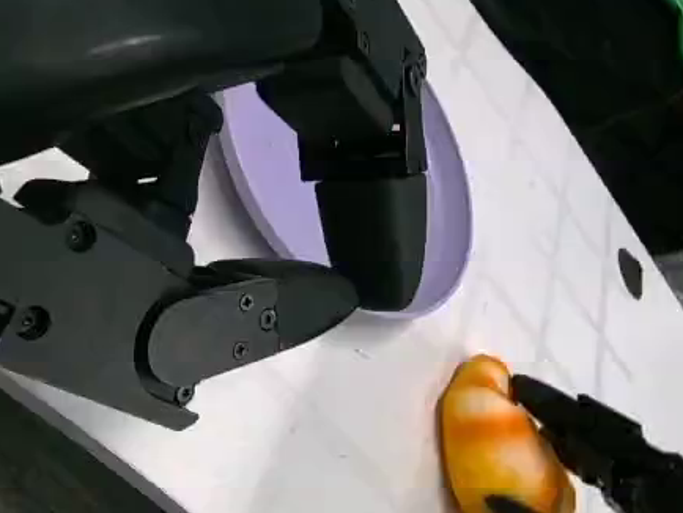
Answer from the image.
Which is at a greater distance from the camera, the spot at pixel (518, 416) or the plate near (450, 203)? It's the plate near (450, 203).
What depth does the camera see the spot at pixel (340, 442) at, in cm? Roughly 30.9 centimetres.
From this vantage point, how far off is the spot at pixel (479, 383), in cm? Roughly 36.8 centimetres.
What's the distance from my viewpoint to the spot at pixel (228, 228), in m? That's 0.291 metres.
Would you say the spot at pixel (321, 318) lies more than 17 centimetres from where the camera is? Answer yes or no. no
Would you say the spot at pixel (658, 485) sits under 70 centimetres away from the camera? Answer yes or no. yes
